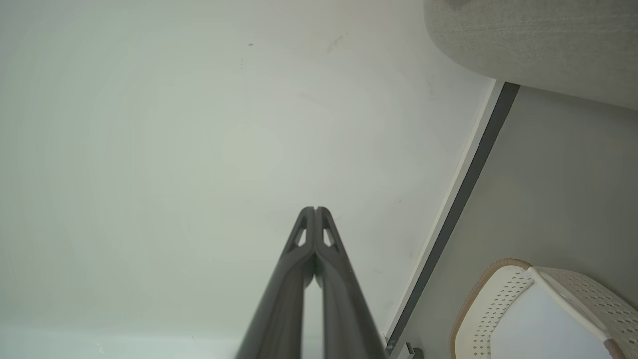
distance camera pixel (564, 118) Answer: 0.439 m
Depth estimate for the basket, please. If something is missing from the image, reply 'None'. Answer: 0.446 m
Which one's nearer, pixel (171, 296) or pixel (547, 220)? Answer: pixel (547, 220)
